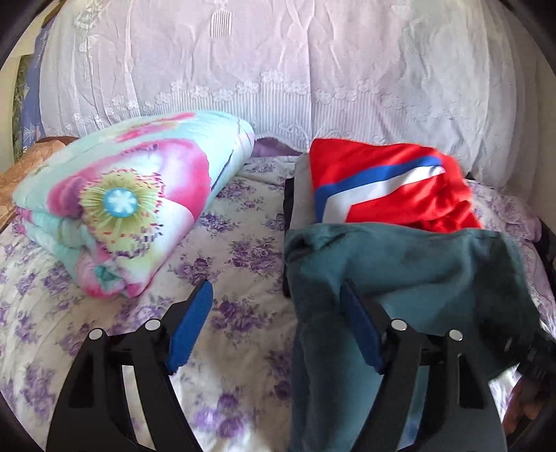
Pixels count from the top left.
distance from camera to the spot at (149, 149)?
About 22.0 cm from the camera.

Estimate the distance from the camera to the teal pants at (400, 278). Write NOT_FOUND for anything that's not in the picture.
Maybe 11.6 cm.

Distance of the spot at (447, 177) from the lens?
Roughly 20.7 cm from the viewpoint.

Where in the image can you see a floral quilt? Write NOT_FOUND for anything that's not in the picture.
(132, 195)

